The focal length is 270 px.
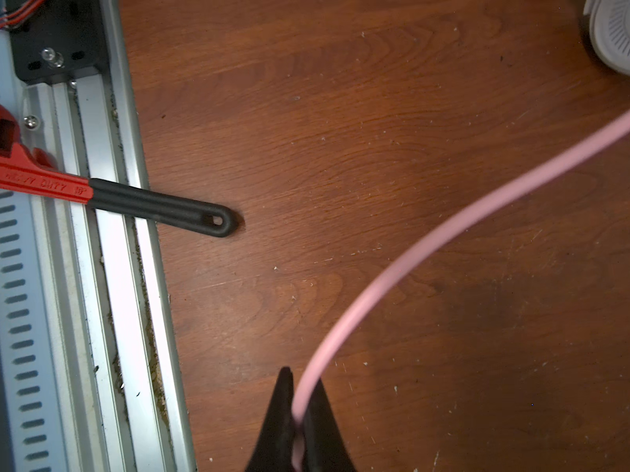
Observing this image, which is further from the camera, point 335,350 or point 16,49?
point 16,49

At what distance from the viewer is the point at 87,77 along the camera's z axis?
0.669 feet

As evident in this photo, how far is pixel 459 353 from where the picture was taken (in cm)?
21.0

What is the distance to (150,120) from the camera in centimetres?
20.7

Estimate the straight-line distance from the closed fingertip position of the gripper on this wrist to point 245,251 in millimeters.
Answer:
126

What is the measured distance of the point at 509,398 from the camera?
210 millimetres

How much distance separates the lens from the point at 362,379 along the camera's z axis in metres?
0.205

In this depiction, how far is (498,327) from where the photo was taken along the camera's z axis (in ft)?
0.695

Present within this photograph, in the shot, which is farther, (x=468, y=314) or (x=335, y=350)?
(x=468, y=314)

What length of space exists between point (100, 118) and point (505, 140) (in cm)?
32.7

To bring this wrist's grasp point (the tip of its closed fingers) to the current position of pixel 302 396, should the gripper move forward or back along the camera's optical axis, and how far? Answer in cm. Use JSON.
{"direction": "back", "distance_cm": 1.9}

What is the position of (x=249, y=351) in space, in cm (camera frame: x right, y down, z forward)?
(-5.1, 8.3, 20.3)

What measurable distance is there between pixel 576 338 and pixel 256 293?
24.3 cm

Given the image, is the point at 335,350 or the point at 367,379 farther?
the point at 367,379

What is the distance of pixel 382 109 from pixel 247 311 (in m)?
0.185

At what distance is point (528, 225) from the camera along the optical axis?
21.6 centimetres

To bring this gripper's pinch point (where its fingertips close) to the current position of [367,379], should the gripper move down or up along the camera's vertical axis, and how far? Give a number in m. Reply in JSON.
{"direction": "down", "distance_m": 0.053}

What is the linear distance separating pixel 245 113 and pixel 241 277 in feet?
0.406

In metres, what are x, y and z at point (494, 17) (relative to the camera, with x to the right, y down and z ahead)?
(0.145, -0.167, 0.222)

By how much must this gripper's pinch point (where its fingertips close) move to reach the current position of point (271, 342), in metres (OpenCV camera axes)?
(-0.026, 0.028, 0.109)

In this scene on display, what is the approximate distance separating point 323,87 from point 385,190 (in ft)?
0.304

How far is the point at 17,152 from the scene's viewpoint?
0.174 metres

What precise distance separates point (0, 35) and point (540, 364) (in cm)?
49.3

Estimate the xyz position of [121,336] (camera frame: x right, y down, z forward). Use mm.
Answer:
(-151, 74, 198)

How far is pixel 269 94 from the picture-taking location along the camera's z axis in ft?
0.696
